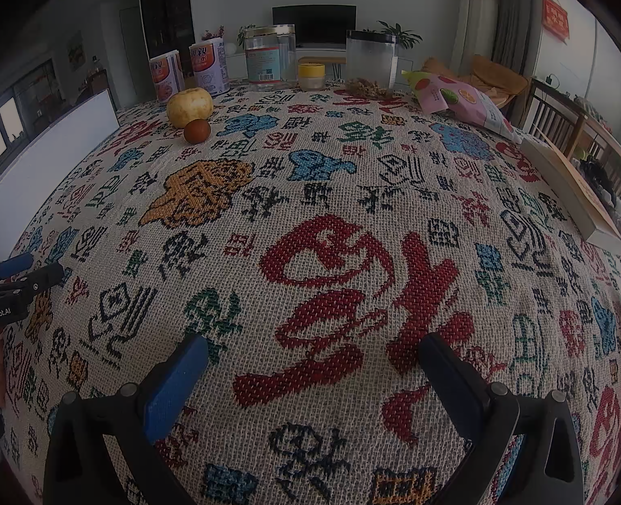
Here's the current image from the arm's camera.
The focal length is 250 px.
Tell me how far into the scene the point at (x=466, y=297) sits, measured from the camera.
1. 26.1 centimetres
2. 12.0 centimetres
2
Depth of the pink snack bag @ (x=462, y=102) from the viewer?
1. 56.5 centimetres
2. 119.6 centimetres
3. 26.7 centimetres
3
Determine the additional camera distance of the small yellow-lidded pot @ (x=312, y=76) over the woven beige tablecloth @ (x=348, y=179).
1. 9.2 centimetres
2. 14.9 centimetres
2
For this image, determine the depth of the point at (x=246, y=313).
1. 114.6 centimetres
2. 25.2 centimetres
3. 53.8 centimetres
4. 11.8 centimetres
4
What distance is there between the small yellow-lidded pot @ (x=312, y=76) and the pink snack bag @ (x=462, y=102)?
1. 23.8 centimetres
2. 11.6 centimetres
1
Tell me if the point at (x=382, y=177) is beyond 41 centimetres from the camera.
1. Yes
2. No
2
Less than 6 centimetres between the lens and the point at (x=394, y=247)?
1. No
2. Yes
1
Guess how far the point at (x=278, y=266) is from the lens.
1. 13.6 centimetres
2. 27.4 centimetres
1
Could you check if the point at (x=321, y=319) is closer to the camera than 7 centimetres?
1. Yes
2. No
2
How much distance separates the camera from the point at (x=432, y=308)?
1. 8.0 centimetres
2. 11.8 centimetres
2
